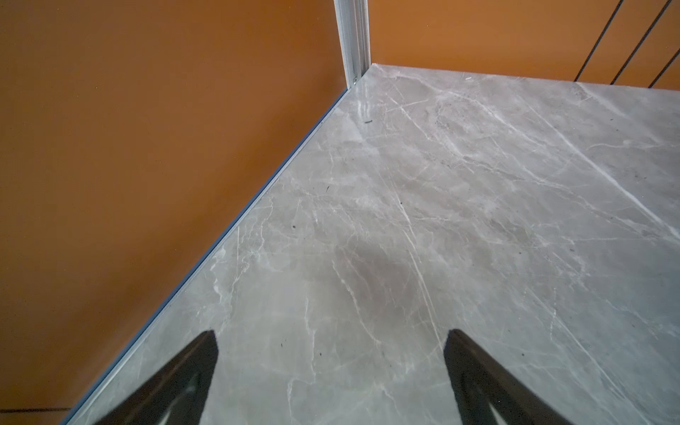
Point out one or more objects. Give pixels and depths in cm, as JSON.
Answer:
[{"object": "orange wall", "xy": [147, 147], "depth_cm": 23.4}]

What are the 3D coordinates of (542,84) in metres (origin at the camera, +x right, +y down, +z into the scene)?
(0.298, -0.166, 0.338)

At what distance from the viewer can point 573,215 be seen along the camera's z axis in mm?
227

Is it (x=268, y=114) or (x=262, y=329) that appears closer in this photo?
(x=262, y=329)

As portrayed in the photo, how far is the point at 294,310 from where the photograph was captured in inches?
9.01

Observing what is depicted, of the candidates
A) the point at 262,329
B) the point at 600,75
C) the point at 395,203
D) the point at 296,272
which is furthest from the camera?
the point at 600,75

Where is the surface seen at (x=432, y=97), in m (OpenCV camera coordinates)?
(0.155, -0.162, 0.369)

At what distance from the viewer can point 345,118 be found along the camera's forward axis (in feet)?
1.247

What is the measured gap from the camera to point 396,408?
175mm

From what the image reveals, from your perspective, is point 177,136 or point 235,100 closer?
point 177,136

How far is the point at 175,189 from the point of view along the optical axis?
26.8cm

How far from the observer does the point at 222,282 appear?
26.1 centimetres

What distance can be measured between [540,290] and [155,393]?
0.845 feet

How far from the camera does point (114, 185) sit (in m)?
0.221

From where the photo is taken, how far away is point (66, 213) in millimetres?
199

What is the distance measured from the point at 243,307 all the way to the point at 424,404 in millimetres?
175

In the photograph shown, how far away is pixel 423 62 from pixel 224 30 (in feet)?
1.079

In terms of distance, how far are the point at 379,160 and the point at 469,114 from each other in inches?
5.69
